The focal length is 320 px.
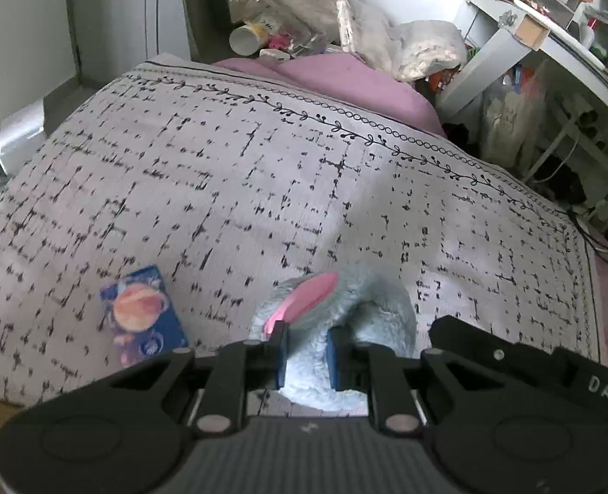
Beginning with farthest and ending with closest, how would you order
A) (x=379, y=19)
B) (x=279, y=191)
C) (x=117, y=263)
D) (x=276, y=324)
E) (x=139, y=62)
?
1. (x=139, y=62)
2. (x=379, y=19)
3. (x=279, y=191)
4. (x=117, y=263)
5. (x=276, y=324)

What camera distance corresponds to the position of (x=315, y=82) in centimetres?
44.6

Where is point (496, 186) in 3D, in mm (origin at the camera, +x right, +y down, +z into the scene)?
(249, -80, 360)

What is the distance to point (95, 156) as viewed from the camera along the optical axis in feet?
0.930

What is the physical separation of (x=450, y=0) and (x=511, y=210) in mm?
610

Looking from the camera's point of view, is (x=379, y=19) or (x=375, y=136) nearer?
(x=375, y=136)

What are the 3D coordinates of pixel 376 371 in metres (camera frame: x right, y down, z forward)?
(0.020, 0.034, 0.083)

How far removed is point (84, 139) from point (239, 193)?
20.7 cm

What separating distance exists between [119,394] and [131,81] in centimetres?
44.5

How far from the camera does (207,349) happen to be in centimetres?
21.9

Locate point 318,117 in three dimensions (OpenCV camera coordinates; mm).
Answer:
(17, -156, 365)

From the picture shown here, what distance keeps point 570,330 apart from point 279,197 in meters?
0.371

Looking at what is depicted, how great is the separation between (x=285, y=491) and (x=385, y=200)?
1.013 feet

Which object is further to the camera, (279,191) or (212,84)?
(212,84)

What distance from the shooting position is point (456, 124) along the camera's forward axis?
2.684 feet

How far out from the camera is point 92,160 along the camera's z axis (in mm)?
280

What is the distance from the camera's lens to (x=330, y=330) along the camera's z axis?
135 mm

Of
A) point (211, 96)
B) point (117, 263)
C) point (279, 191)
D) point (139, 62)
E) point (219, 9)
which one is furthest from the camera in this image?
point (139, 62)

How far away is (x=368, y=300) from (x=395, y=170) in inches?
9.47

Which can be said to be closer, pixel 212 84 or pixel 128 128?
pixel 128 128

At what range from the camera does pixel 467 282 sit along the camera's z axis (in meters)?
0.279

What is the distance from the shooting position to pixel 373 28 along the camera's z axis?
496 millimetres

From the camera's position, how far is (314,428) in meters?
0.058
